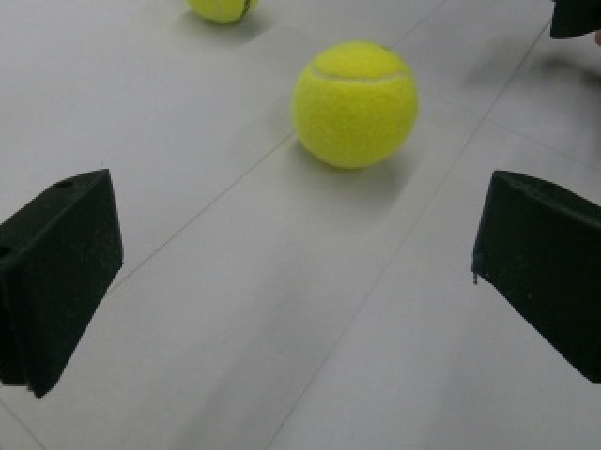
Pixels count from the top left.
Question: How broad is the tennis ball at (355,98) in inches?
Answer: 2.5

